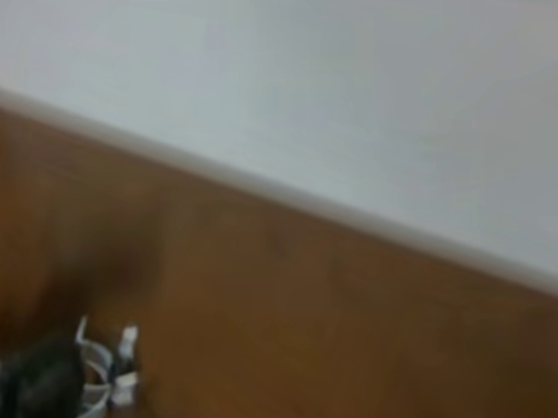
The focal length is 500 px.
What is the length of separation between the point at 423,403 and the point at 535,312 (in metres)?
0.189

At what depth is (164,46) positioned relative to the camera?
0.717m

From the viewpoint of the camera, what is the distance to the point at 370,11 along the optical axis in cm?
52.8

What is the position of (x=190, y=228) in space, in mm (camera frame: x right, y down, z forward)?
(-114, 26, 662)

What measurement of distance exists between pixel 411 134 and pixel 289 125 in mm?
171

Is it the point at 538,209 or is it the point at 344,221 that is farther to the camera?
the point at 344,221

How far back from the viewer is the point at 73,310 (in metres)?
0.556

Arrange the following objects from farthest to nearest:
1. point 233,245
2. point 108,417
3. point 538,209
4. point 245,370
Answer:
point 233,245
point 538,209
point 245,370
point 108,417

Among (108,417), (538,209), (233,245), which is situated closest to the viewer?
(108,417)

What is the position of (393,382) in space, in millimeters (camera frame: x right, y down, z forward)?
(112, 170, 479)

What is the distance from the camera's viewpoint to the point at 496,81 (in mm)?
499

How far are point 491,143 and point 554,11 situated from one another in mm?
152

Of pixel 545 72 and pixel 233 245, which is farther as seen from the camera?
pixel 233 245

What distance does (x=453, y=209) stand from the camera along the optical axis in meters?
0.607

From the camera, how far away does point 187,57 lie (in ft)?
2.312

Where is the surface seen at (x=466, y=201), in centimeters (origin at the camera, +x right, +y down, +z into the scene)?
(23.2, -0.9, 59.3)

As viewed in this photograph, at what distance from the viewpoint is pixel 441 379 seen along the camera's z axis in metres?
0.481

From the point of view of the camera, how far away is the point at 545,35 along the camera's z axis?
0.451 m

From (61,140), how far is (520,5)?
2.329 ft

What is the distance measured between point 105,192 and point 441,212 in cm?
46.7

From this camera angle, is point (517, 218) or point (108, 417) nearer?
point (108, 417)

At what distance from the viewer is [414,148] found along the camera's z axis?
592mm

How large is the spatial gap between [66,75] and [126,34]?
196mm
